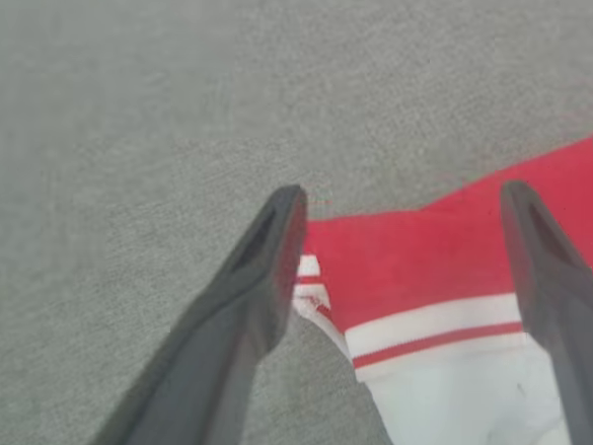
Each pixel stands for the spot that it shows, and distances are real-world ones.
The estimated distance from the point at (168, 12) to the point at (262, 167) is 132 mm.
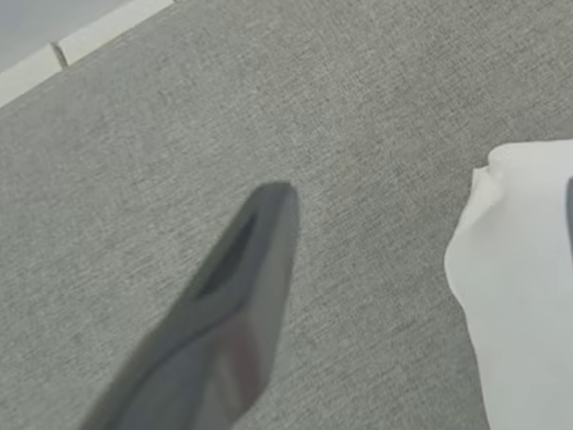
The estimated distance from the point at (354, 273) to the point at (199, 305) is 154 mm.
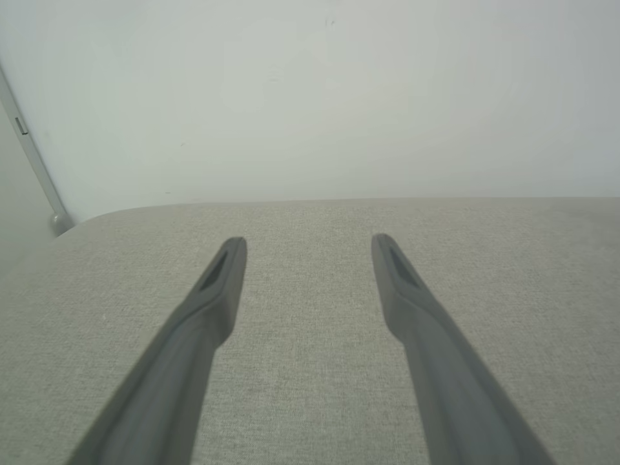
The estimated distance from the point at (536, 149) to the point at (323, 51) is 476 mm.
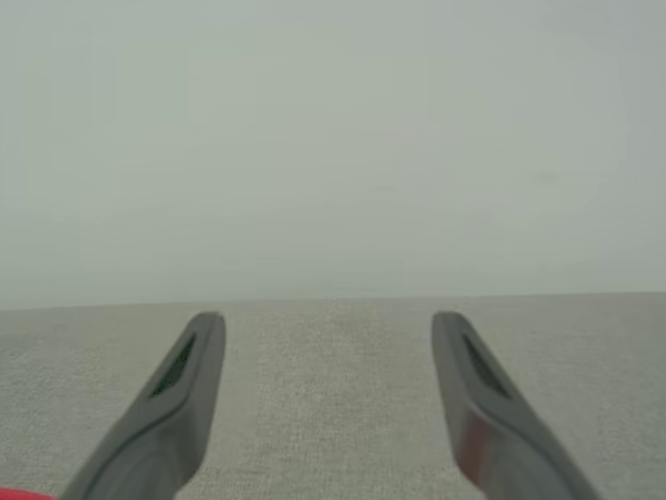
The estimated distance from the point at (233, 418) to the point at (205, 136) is 442 mm.
